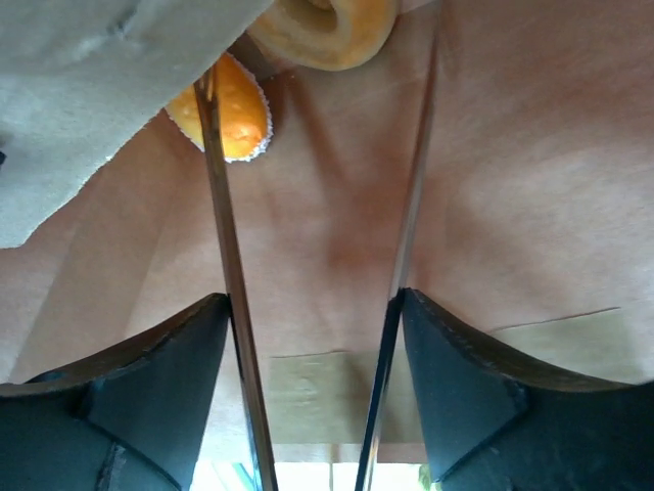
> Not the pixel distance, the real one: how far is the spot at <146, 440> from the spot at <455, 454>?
3 inches
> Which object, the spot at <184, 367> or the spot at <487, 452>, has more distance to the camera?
the spot at <184, 367>
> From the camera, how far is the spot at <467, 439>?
3 inches
